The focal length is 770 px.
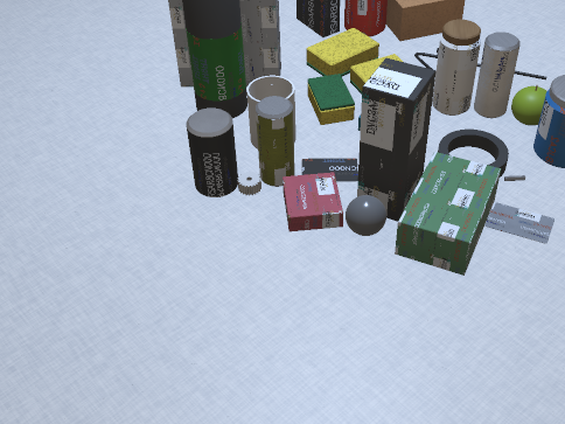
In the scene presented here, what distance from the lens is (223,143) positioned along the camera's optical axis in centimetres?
107.3

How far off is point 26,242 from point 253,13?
0.511 metres

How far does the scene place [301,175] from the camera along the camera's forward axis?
112.7cm

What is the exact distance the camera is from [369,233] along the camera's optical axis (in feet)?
3.439

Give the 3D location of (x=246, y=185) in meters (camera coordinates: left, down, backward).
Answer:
(0.053, -0.040, -1.133)

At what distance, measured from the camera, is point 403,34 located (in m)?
1.430

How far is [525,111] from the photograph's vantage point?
3.962ft

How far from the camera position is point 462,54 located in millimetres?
1180

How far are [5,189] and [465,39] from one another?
73.9cm

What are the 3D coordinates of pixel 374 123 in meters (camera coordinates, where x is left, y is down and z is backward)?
(-0.119, -0.116, -0.998)

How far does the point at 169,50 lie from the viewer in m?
1.443

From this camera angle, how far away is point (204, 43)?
3.869ft

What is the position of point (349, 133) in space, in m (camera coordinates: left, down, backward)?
(-0.109, -0.127, -1.242)

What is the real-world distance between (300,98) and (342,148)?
154mm

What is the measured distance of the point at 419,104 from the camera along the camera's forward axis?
972 mm
